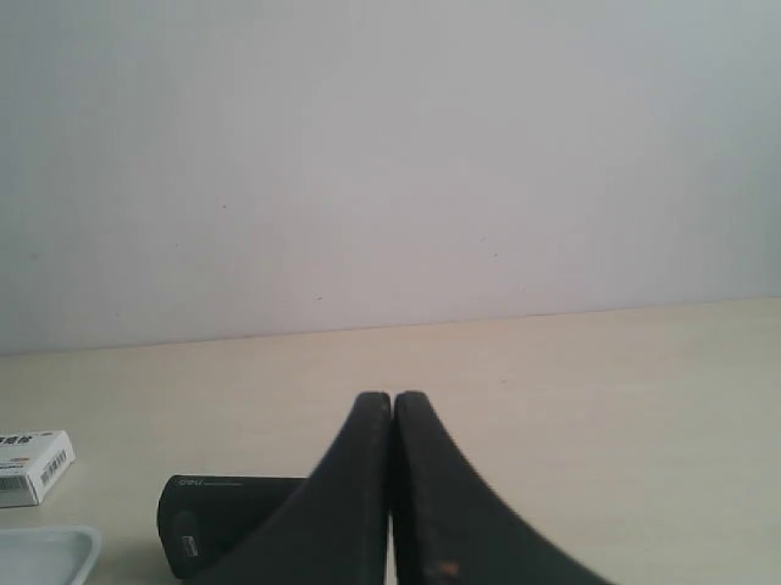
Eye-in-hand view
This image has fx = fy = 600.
The TCP, moving up or down in the tool frame to center on the scanner, needs to go 6.9 inches down.
To bring the fingertips to the tray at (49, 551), the gripper must move 8.9 inches to the left, 9.9 inches down and 8.6 inches forward.
For the fingertips to be even with the scanner, the arm must advance 6.8 inches.
Measured sideways from the fingers, the position of the scanner is 3.8 inches to the left.
